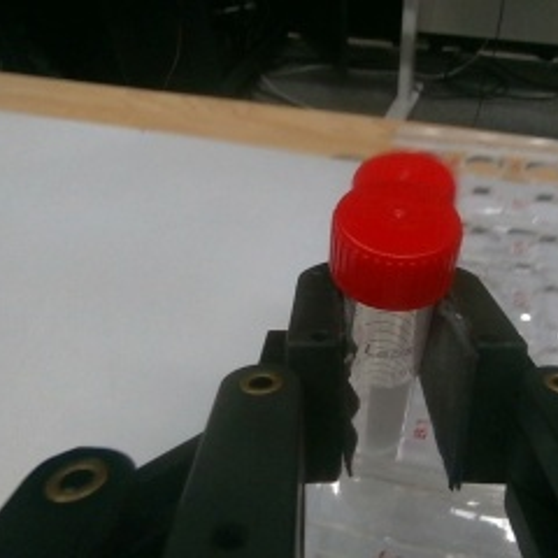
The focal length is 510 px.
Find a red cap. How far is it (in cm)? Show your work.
Location: (394, 231)
Edges: (387, 307), (401, 196)
Apparent size = sqrt((401 - 387)^2 + (307 - 196)^2) = 112 px
Actual size: about 1.7 cm
Depth = focal length * actual size / apparent size = 510 * 1.7 / 112 = 7.7 cm
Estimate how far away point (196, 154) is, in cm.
34.6
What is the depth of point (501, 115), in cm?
163.5
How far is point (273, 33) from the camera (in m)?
1.912
